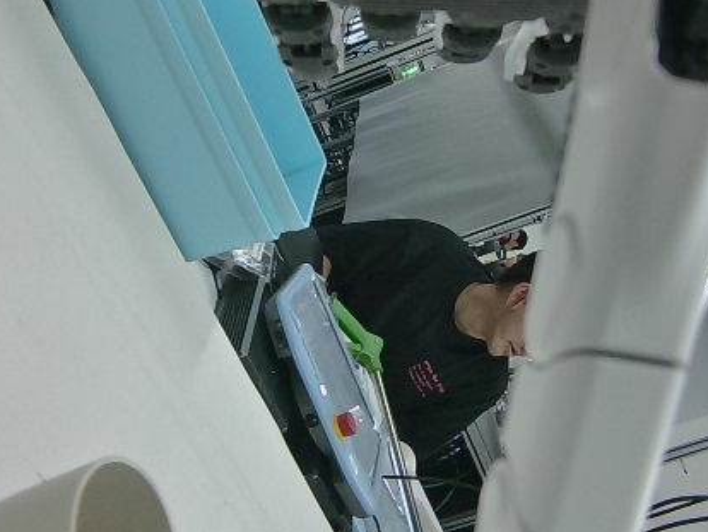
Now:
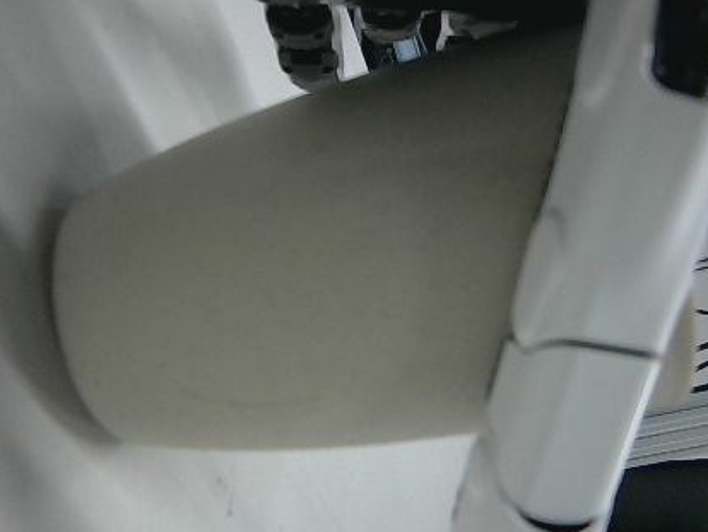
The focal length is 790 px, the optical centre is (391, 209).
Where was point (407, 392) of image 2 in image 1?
out of view
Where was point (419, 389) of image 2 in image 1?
out of view
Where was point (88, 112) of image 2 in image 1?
out of view
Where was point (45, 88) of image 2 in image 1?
out of view
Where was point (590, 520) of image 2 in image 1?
on the gripper
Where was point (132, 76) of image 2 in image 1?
out of view
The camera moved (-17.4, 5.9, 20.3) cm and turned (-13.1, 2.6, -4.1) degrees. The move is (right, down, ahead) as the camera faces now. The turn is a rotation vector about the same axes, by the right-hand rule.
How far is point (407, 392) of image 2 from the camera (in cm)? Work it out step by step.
In image 1: out of view, so can't triangulate
Depth by eye ≈ 11.7 cm
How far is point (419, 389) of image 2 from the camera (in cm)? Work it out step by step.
In image 1: out of view, so can't triangulate
Depth by eye ≈ 11.6 cm
